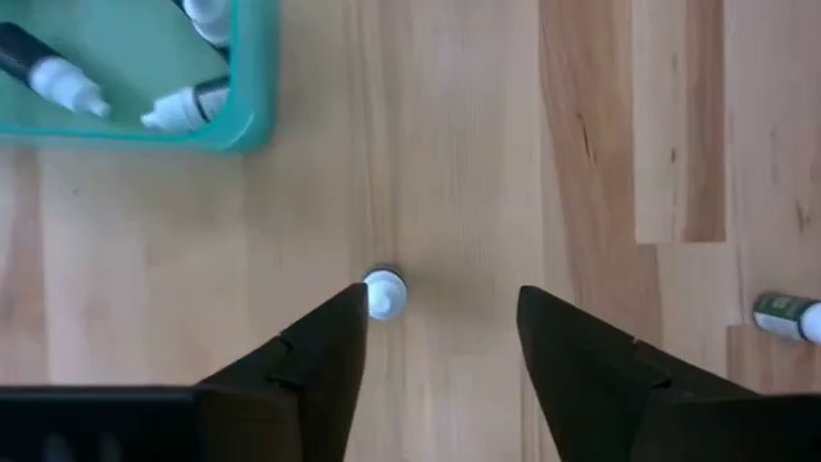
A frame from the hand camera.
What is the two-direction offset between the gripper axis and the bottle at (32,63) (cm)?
Left by 17.2 cm, then up by 6.4 cm.
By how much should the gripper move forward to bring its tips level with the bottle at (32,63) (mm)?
91 mm.
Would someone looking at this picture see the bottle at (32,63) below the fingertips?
No.
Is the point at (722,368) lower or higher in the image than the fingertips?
Lower.
